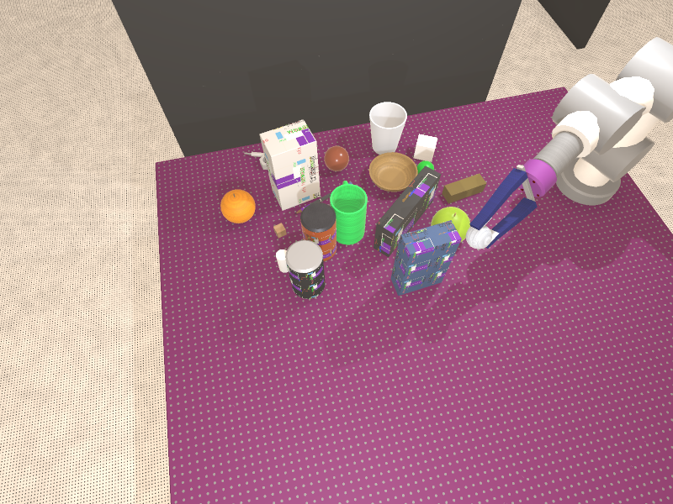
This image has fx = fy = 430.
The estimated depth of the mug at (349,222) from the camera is 32.8 inches.
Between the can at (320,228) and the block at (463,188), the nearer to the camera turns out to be the can.
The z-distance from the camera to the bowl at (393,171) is 39.3 inches.
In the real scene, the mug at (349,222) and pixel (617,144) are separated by 21.0 inches, point to point.
